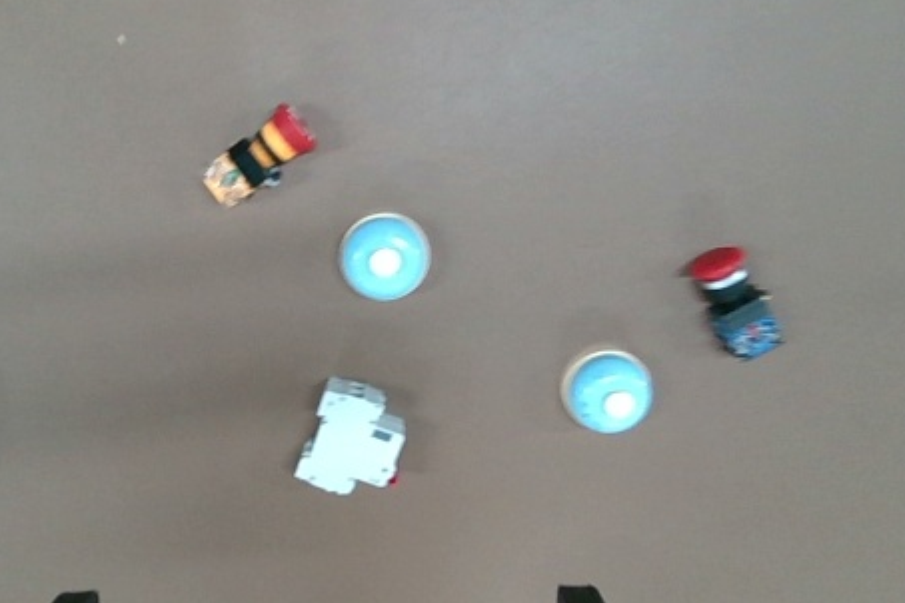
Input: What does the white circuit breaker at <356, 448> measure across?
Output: About 6.2 cm across.
